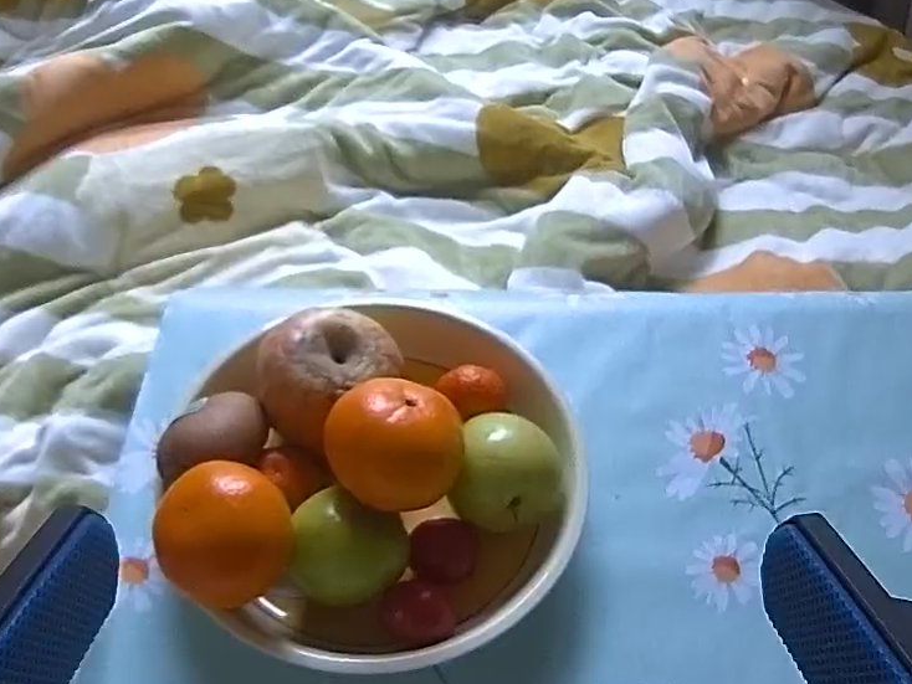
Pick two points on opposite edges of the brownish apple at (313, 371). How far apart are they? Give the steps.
True size ≈ 6.7 cm
Endpoints: (269, 418), (366, 316)
Size in pixels = √((366 − 269)² + (418 − 316)²) = 141 px
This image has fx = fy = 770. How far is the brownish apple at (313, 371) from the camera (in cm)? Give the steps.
Depth = focal length × true size ÷ size in pixels = 770 × 6.7 ÷ 141 = 36.6 cm
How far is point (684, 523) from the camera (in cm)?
35.7
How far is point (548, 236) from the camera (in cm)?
66.2
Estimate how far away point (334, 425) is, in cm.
30.1
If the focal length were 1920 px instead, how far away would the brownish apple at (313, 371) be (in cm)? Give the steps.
Depth = focal length × true size ÷ size in pixels = 1920 × 6.7 ÷ 141 = 91.2 cm
